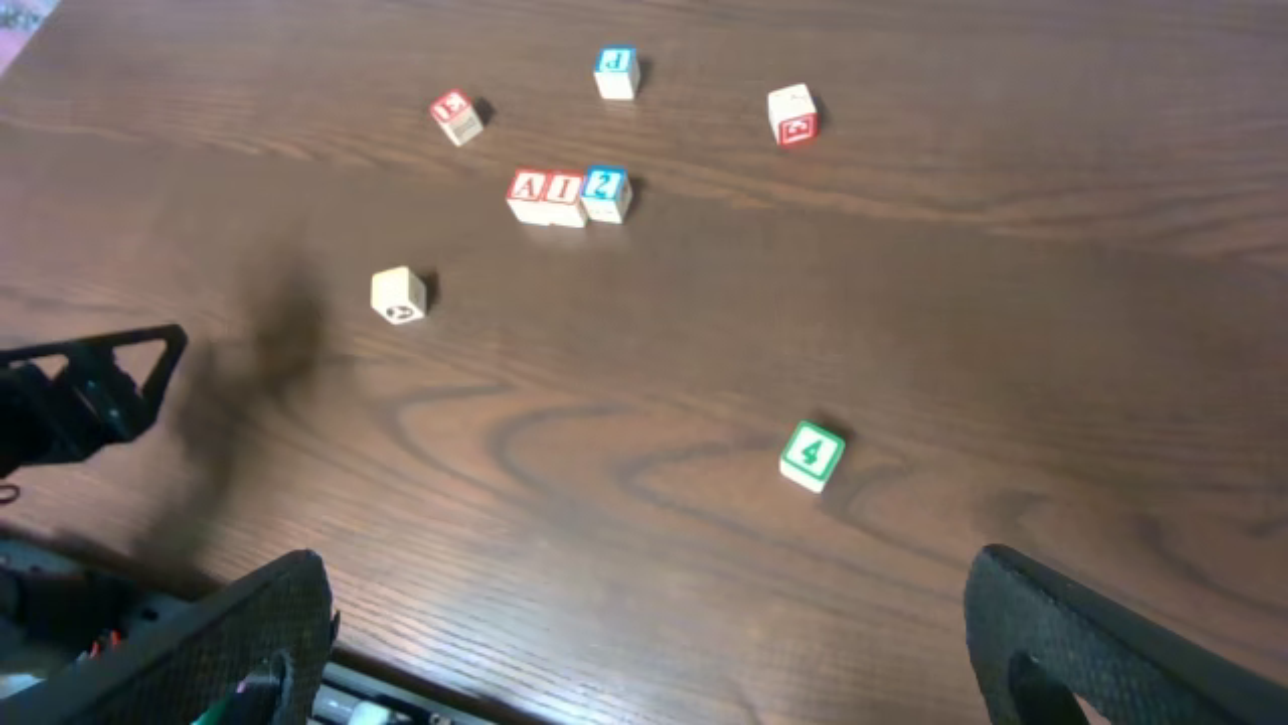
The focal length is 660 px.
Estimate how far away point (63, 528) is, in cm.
51.7
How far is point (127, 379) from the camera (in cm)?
39.3
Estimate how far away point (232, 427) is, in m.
0.52
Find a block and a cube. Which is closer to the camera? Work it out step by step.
Block: pixel (816, 446), depth ≈ 39.5 cm
Cube: pixel (618, 63), depth ≈ 54.7 cm
Comparison: 39.5 < 54.7
Answer: block
